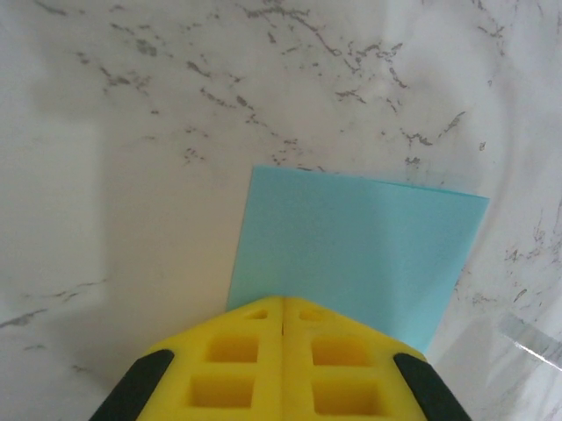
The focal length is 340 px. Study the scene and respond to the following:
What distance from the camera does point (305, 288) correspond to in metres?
0.09

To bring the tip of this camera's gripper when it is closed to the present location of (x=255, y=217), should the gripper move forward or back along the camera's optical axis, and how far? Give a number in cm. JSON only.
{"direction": "back", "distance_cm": 1.7}

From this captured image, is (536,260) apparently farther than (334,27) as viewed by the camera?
Yes

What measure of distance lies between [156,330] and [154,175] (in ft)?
0.11

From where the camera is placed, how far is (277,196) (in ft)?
0.26

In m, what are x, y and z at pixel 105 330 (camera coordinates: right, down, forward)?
(-0.035, 0.024, 0.068)

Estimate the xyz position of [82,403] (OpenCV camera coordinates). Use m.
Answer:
(-0.041, 0.040, 0.070)

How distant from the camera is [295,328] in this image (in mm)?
72

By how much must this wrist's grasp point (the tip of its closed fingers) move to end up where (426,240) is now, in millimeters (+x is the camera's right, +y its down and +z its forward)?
(51, -18, 26)

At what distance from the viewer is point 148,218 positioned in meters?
0.07

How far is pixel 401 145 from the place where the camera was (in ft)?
0.33

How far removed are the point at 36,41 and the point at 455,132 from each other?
0.11 metres

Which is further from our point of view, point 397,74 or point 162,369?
point 397,74

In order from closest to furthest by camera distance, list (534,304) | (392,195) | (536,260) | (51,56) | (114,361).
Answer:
(51,56) < (114,361) < (392,195) < (536,260) < (534,304)

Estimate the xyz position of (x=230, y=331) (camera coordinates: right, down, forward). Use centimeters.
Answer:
(-1.0, 2.5, 7.1)

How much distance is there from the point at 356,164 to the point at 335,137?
0.01m

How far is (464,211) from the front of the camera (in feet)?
0.42

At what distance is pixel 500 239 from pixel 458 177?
62mm

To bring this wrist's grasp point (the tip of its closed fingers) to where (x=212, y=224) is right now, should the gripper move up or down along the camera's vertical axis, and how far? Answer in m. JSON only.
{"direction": "up", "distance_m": 0.026}

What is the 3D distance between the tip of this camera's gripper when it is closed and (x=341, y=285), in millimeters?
20

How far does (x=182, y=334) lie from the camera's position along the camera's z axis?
0.227ft

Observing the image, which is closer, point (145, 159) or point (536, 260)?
point (145, 159)

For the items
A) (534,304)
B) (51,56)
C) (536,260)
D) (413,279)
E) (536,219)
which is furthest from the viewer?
(534,304)

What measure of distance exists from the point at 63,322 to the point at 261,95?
58 millimetres

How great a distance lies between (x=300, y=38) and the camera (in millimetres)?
71

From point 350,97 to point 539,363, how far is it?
0.33 meters

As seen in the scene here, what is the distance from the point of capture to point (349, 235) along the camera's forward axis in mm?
97
